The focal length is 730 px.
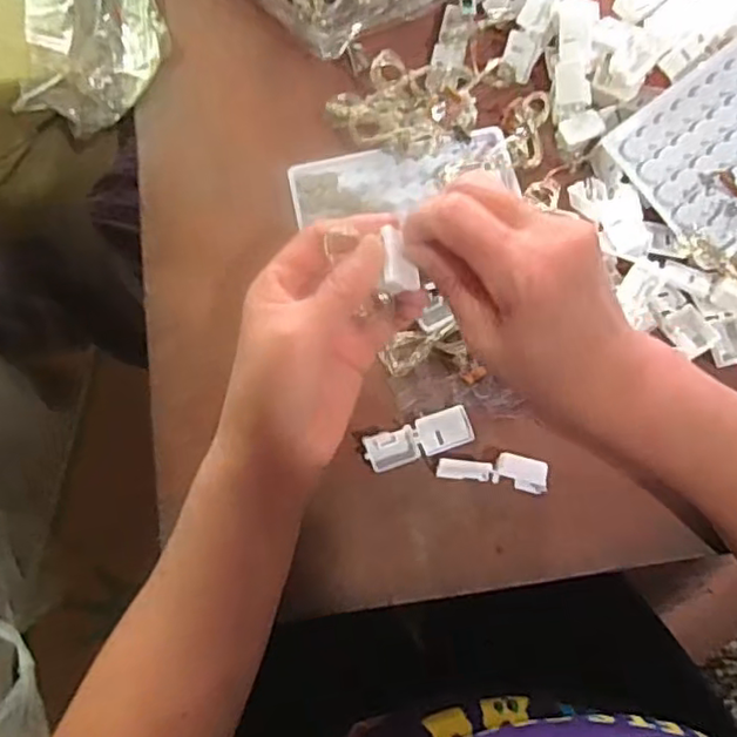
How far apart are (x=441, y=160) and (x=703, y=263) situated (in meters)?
0.159

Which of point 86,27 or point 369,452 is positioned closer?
point 369,452

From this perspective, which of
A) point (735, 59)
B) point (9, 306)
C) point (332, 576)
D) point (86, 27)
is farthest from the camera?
point (9, 306)

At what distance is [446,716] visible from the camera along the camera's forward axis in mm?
381

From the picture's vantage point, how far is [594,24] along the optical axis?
17.03 inches

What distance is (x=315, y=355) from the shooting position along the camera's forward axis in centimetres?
32.5

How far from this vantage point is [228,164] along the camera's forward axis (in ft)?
1.444

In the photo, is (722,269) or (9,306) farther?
(9,306)

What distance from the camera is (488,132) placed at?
1.432 feet

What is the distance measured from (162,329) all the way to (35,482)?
0.325 meters

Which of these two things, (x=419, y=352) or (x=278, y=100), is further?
(x=278, y=100)

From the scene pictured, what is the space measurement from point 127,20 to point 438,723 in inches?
18.36

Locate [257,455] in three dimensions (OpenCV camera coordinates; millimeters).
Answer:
(-49, 39, 323)

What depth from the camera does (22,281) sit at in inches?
32.15

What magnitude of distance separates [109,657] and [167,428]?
117 mm

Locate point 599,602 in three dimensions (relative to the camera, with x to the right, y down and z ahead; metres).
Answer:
(0.190, 0.193, 0.602)

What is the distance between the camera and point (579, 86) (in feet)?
1.421

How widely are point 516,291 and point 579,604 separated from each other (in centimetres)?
41.2

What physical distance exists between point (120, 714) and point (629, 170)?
0.377 metres

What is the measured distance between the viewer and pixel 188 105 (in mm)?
458

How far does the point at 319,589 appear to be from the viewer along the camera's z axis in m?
0.366

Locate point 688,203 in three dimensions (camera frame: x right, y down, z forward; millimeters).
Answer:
(179, -92, 409)

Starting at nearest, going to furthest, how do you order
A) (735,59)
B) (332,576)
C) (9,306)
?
(332,576) < (735,59) < (9,306)
